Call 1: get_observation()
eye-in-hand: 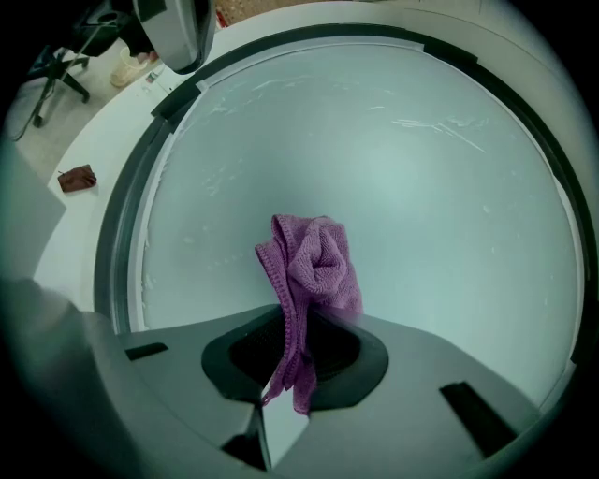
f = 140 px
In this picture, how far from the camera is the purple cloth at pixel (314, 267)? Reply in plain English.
The camera is separated from the purple cloth at pixel (314, 267) by 10 centimeters.
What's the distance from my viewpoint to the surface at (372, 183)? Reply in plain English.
The range from the camera to the surface at (372, 183) is 13 centimeters.
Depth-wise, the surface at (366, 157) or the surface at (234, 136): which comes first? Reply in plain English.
Of the two, the surface at (366, 157) and the surface at (234, 136), the one nearest the camera is the surface at (366, 157).
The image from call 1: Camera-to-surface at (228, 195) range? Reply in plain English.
The image puts the surface at (228, 195) at a depth of 17 centimeters.
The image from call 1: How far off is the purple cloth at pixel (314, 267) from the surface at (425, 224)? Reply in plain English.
The estimated distance from the purple cloth at pixel (314, 267) to the surface at (425, 224) is 11 centimeters.
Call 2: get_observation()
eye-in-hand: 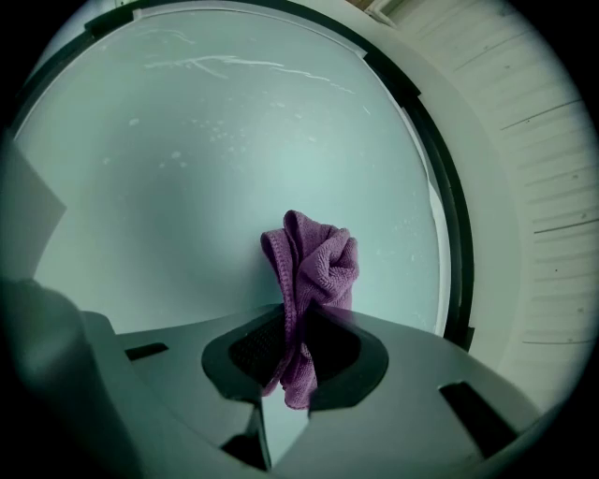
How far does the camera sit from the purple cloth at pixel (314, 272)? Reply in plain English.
Relative to the camera, the purple cloth at pixel (314, 272) sits at a depth of 9 centimeters.
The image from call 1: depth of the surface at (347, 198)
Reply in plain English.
In camera coordinates, the surface at (347, 198) has a depth of 13 centimeters.
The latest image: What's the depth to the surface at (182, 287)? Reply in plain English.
In camera coordinates, the surface at (182, 287) has a depth of 8 centimeters.
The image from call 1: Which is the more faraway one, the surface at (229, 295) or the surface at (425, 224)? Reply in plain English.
Between the surface at (229, 295) and the surface at (425, 224), the object deeper in the scene is the surface at (229, 295).
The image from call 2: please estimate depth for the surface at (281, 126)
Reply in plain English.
By my estimate, the surface at (281, 126) is 14 centimeters from the camera.
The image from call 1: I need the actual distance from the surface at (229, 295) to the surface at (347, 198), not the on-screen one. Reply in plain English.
The surface at (229, 295) and the surface at (347, 198) are 16 centimeters apart.
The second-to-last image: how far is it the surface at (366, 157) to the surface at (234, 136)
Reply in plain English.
The distance of the surface at (366, 157) from the surface at (234, 136) is about 23 centimeters.
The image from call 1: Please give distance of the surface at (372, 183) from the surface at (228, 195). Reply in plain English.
The vector from the surface at (372, 183) to the surface at (228, 195) has a length of 17 centimeters.
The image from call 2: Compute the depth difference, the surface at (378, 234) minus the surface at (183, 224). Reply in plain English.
The depth of the surface at (378, 234) exceeds that of the surface at (183, 224) by 8 centimeters.
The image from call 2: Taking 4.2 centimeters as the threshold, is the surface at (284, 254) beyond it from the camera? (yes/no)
Yes
